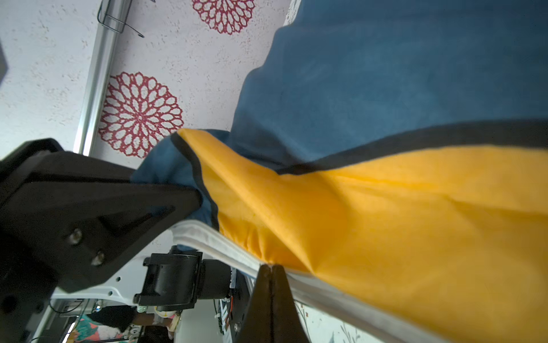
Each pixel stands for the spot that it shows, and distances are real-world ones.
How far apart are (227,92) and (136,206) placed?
20.71 inches

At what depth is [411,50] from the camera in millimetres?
74

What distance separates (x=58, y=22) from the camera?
408 millimetres

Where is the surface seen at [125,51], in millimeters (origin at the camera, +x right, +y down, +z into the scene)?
(-353, -265, 463)

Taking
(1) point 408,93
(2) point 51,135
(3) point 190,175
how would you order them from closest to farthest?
(1) point 408,93 → (3) point 190,175 → (2) point 51,135

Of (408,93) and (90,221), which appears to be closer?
(408,93)

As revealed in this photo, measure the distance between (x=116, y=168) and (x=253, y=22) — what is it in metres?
0.583

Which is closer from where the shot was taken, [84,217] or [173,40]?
[84,217]

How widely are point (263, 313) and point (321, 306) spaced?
39mm

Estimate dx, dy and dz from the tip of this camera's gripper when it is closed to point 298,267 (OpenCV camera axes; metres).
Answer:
(0.013, -0.004, 0.002)

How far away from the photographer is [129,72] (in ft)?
1.569

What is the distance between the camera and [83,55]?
438 millimetres

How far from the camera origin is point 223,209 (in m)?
0.126

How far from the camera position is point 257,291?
76 mm

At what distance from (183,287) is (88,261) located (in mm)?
221

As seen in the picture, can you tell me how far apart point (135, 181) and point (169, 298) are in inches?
9.51

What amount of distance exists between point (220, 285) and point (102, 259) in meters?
0.274

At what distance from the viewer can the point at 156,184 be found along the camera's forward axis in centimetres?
11.6

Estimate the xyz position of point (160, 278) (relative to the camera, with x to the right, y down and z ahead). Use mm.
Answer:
(-163, 151, 281)

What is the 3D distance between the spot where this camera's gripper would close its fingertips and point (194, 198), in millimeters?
67

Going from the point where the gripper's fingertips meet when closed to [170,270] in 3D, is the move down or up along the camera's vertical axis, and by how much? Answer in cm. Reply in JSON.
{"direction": "down", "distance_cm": 9.3}

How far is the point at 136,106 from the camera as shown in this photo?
1.654ft

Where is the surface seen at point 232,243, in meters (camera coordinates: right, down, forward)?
(-0.024, 0.042, 0.117)

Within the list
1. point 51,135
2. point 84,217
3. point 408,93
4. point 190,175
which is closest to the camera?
point 408,93

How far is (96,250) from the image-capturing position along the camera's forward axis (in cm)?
10.6

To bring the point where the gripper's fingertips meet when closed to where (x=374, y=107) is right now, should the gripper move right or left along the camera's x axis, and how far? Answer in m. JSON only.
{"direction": "right", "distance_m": 0.042}
